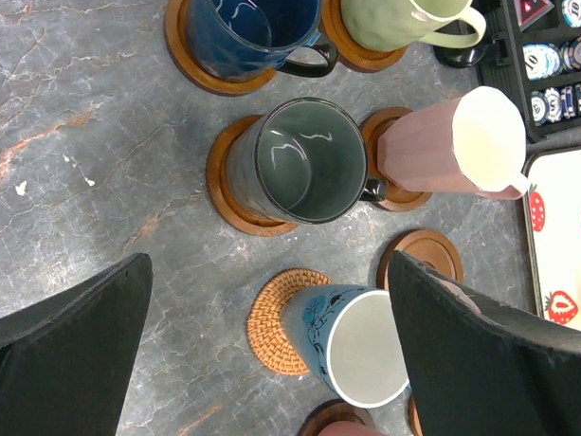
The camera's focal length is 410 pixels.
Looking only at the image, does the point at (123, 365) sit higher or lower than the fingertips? lower
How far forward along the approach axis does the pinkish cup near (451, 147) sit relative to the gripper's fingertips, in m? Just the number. 0.150
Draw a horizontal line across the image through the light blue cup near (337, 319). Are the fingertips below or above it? above
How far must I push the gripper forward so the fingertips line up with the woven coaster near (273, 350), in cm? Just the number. 5.7
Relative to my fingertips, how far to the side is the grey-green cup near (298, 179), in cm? right: 2.6
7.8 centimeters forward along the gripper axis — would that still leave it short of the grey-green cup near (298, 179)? yes
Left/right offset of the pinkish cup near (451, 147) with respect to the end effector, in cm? right: 13.7
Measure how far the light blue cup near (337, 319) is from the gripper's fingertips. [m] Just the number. 0.145
